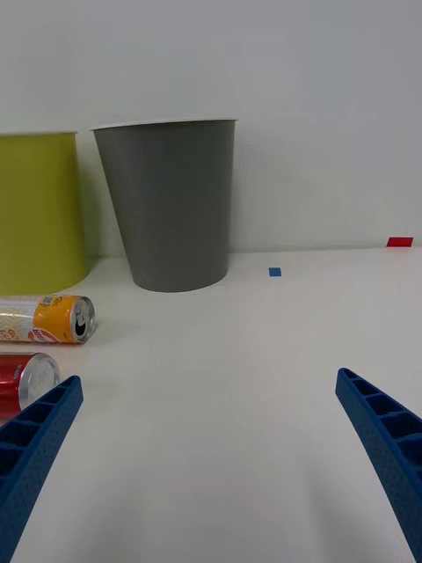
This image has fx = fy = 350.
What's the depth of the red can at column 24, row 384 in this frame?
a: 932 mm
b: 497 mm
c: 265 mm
c
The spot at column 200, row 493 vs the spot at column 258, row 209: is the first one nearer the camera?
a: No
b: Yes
b
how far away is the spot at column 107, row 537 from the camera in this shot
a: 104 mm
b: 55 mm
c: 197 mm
c
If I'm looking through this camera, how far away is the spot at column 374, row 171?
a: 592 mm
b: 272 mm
a
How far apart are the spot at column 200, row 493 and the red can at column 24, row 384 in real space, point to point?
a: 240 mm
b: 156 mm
b
